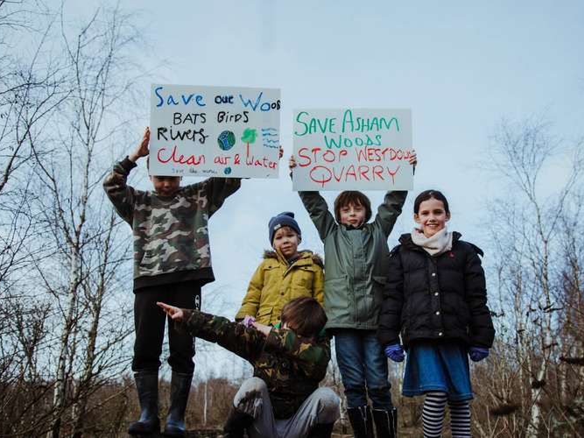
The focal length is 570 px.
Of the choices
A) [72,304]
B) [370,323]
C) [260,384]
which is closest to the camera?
[260,384]

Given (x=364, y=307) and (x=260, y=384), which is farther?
(x=364, y=307)

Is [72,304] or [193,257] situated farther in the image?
[72,304]

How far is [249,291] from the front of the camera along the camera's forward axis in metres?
4.61

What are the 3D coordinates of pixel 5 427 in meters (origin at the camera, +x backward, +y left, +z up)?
(-3.93, 1.95, -1.41)

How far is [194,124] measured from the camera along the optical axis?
15.3 feet

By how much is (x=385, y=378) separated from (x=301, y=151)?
6.50 ft

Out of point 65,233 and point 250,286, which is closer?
point 250,286

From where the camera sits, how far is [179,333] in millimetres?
3941

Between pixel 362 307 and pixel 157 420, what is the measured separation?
1.65m

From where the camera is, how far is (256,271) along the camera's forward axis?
4659 mm

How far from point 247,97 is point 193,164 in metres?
0.73

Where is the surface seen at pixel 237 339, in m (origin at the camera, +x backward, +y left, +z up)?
(-3.51, 0.33, -0.74)

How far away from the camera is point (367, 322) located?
13.5ft

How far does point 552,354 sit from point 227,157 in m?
5.37

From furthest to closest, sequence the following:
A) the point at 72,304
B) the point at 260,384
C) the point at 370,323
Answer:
the point at 72,304 > the point at 370,323 > the point at 260,384

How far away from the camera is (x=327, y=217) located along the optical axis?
4694 millimetres

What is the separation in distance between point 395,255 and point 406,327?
564mm

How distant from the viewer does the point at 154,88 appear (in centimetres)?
467

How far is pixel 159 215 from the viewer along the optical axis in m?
4.33

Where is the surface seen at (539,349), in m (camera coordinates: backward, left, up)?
(-8.32, -3.64, -1.91)

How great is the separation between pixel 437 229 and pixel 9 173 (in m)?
3.72

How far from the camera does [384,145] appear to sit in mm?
4879
